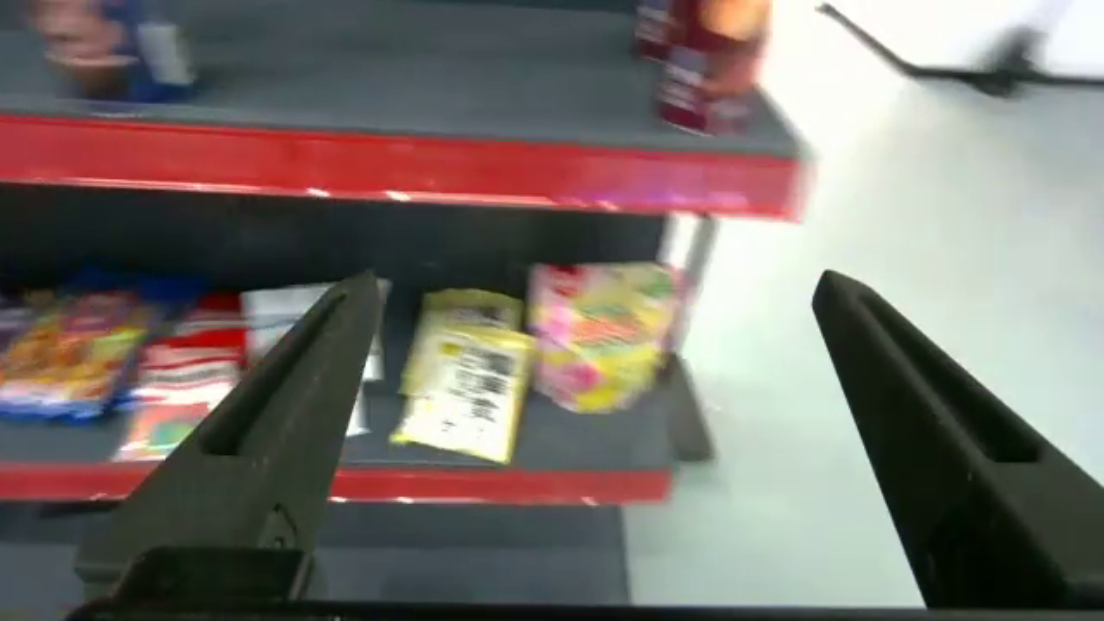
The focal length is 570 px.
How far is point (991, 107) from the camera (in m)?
2.73
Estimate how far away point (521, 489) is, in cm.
66.6
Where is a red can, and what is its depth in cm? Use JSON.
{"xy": [718, 28], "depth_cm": 34.4}
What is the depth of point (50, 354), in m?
0.69
